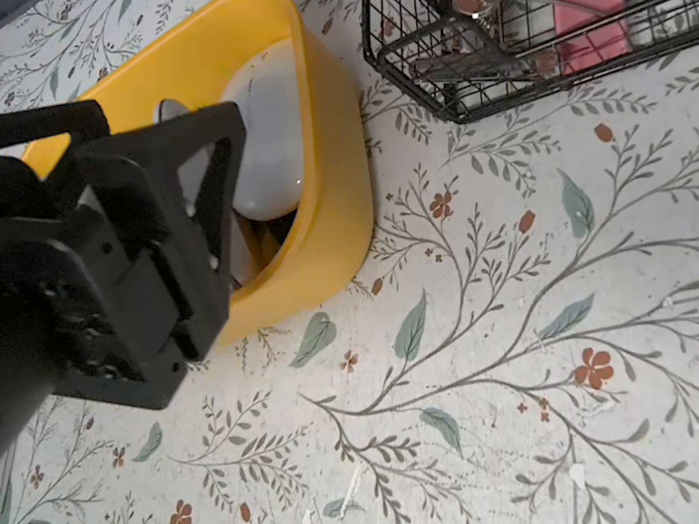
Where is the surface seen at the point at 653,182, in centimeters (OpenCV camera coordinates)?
(12.9, -3.1, 24.0)

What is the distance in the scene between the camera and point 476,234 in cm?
28.9

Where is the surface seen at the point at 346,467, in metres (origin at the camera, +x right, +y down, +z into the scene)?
(0.001, 0.093, 0.307)

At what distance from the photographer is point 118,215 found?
18.6 centimetres

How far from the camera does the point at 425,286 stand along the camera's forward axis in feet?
0.99

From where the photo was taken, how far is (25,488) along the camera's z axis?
0.47 metres

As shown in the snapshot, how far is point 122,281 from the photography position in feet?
0.58

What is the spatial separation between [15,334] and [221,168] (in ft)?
0.27

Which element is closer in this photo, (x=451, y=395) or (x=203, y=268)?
(x=203, y=268)

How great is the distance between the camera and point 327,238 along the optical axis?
10.93 inches

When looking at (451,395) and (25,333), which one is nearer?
(25,333)

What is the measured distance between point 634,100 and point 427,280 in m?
0.12

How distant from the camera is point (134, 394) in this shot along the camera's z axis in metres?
0.20

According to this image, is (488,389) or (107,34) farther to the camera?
(107,34)

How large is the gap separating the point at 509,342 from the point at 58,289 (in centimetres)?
17.3

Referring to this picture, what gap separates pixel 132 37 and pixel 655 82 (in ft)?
1.40

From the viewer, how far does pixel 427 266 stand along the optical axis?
0.30 meters

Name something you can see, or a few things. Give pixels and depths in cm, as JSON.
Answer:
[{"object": "bare floral tabletop", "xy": [655, 313], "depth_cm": 22.9}]
